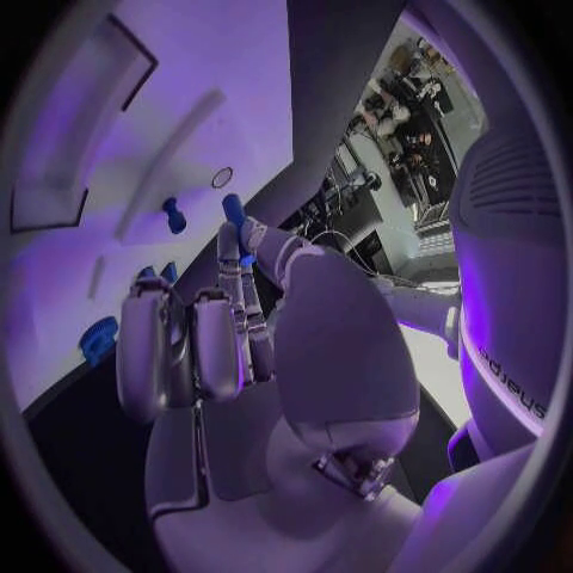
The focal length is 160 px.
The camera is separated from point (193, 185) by 10.8 cm.
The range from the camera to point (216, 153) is 10.0 cm.
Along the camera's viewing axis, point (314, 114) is 14.0 cm out.
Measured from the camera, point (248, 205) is 24.4 cm away.
